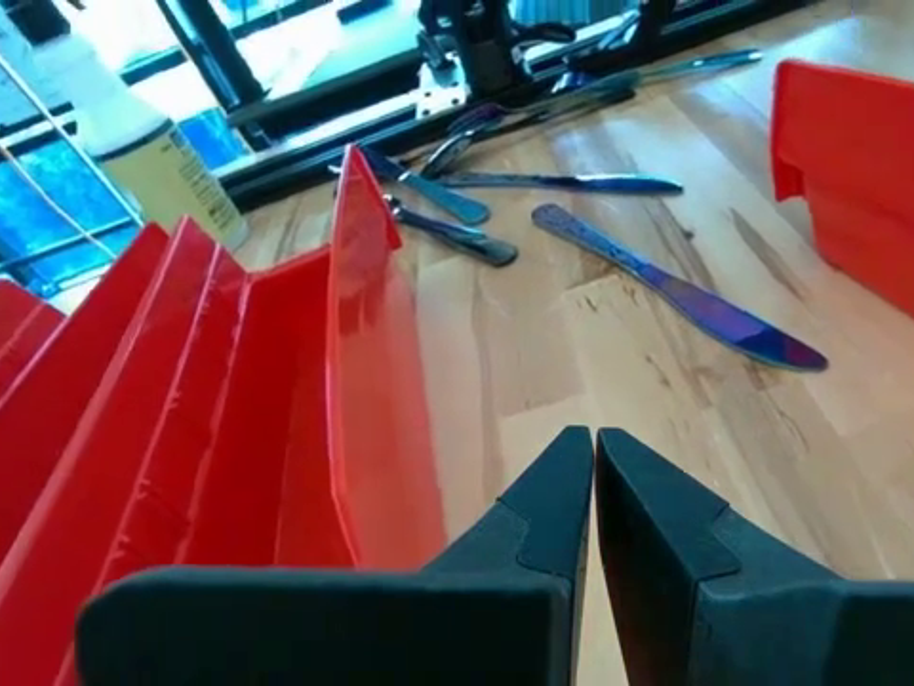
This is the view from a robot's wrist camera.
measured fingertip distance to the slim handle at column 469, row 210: 377 mm
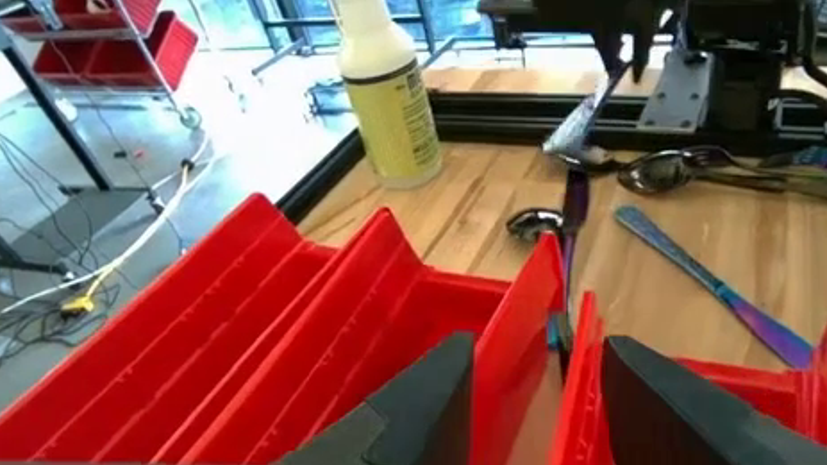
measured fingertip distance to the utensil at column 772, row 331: 291 mm
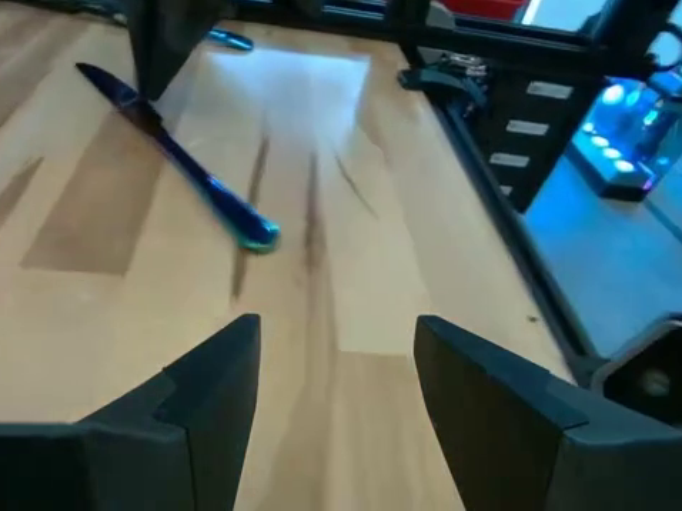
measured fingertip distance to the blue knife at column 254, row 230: 117 mm
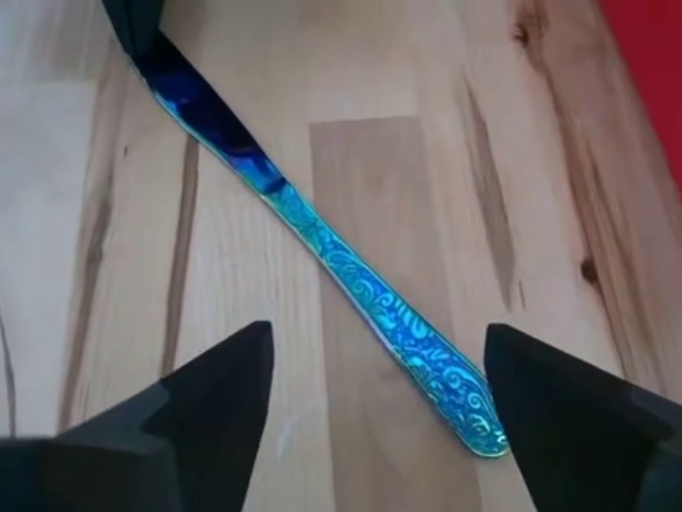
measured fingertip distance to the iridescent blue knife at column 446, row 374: 53 mm
